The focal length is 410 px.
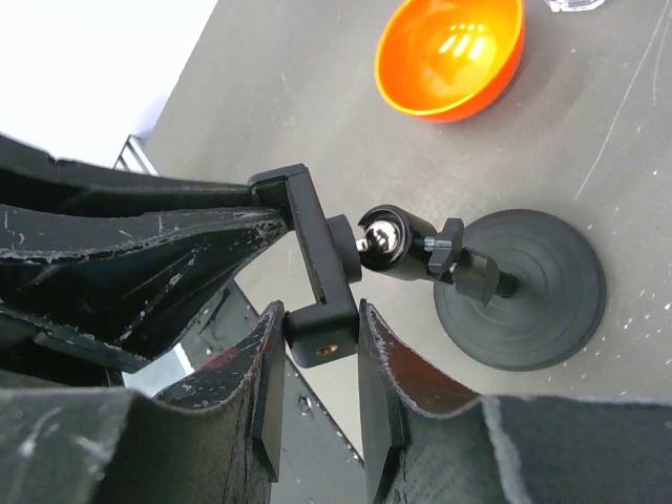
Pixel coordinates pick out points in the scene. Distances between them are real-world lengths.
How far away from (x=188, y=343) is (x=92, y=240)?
41.4 cm

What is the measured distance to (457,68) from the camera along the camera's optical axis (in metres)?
0.324

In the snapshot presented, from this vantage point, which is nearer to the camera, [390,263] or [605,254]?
[390,263]

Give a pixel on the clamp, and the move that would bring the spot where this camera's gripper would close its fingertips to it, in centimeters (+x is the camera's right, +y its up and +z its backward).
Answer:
[315,263], offset (-0.3, 1.8, 1.2)

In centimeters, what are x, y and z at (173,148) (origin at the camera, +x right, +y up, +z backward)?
(-24.3, 16.1, -61.5)

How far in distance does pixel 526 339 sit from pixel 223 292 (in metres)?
0.333

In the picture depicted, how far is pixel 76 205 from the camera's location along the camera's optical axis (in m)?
0.136

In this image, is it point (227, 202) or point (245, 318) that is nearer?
point (227, 202)

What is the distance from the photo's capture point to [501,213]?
0.302m

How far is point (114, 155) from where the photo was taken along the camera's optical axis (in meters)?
0.719

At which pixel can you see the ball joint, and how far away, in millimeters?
(380,237), 157 millimeters

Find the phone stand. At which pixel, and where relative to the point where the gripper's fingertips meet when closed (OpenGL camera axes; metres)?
(522, 289), offset (0.130, -0.003, -0.128)

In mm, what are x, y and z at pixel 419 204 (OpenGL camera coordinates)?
(71, 44, -351)

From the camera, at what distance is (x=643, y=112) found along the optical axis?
26.4cm

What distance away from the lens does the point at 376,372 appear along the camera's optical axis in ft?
0.282

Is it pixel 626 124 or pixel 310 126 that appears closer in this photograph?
pixel 626 124

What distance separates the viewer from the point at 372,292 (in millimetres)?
366

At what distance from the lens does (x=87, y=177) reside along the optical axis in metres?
0.138

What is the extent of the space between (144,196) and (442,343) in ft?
0.807

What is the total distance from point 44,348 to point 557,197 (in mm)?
302
